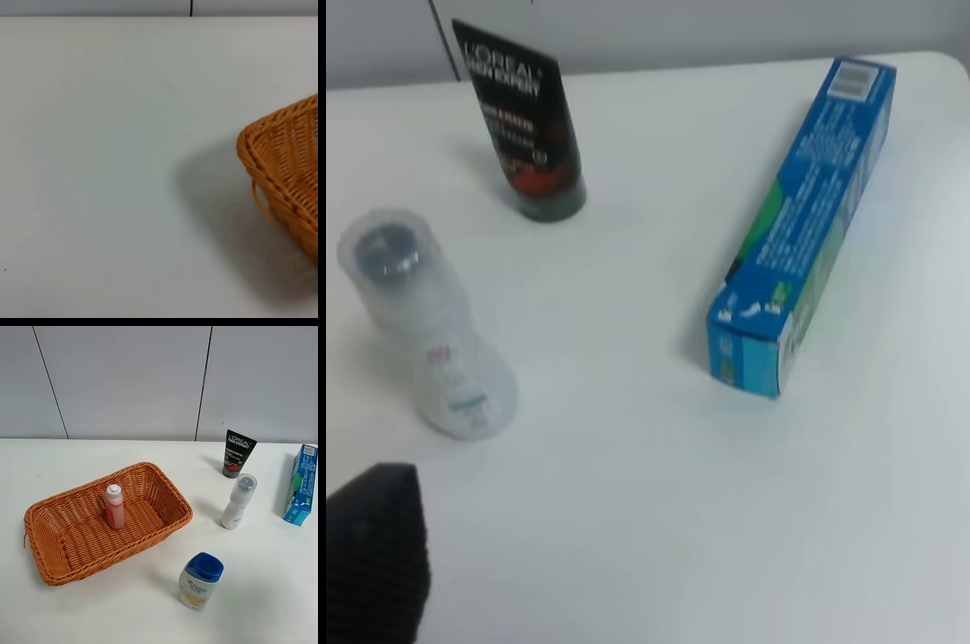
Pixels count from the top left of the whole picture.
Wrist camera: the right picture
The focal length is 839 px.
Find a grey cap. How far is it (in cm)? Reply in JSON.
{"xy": [390, 252], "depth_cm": 34.4}
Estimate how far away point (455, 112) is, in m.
0.646
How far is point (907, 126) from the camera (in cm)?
61.4
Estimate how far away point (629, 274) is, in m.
0.539
